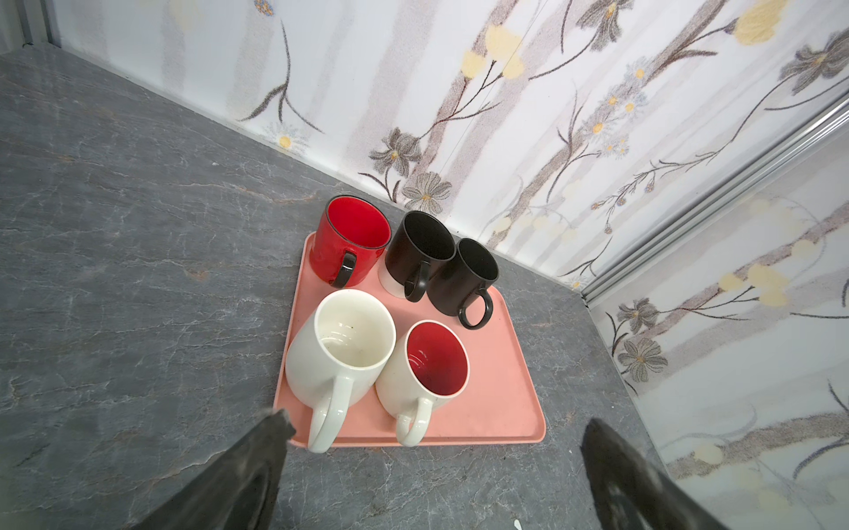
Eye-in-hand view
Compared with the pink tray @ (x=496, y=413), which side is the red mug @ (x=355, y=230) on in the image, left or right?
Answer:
Left
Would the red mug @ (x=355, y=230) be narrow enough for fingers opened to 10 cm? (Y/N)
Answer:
Y
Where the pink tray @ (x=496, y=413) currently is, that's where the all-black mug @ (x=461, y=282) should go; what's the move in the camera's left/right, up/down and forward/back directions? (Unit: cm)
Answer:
5 cm right / 17 cm down / 2 cm back
